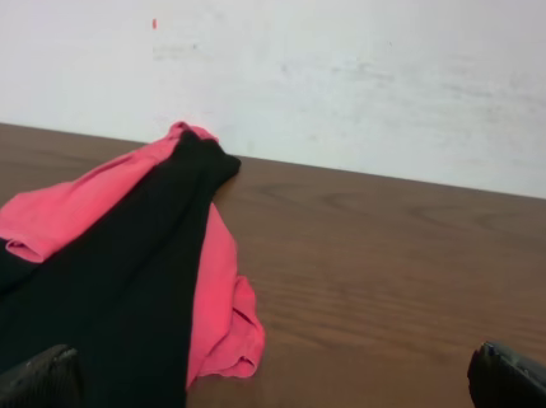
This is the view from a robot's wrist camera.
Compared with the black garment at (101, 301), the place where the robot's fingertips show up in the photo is lower.
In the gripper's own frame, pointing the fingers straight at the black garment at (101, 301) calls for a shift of 12.9 cm left and 11.5 cm down.
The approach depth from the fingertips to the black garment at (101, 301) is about 17.4 cm.
